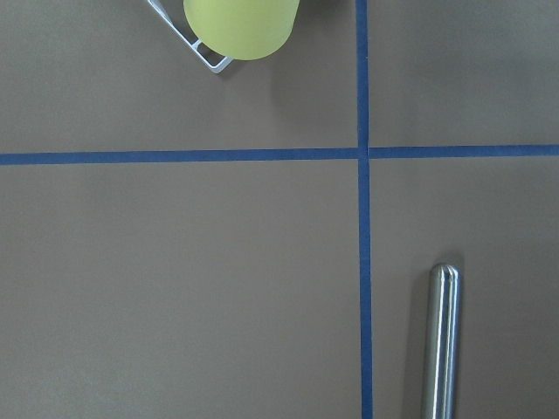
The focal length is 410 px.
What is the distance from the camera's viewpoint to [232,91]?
0.355 meters

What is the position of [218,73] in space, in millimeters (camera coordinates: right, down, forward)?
(-53, -121, 355)

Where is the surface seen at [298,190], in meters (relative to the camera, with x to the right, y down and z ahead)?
(0.016, -0.019, 0.357)

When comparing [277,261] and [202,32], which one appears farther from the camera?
[277,261]

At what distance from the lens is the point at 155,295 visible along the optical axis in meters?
0.358

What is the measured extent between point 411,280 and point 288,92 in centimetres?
19.8

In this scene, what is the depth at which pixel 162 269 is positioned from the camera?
14.08 inches

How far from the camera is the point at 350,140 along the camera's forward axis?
1.169ft

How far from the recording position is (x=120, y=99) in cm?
35.5

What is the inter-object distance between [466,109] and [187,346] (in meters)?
0.323

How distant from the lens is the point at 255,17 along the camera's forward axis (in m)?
0.236

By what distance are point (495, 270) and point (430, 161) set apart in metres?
0.112

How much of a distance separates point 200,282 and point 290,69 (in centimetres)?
20.3

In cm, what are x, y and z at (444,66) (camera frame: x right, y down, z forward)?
(14.4, -12.7, 35.5)

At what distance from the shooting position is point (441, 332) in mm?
343

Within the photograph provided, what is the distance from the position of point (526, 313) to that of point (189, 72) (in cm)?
36.6

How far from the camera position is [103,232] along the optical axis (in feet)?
1.171

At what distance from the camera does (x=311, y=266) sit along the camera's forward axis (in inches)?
14.10

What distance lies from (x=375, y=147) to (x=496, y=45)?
13.9 cm

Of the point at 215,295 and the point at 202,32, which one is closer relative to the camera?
the point at 202,32
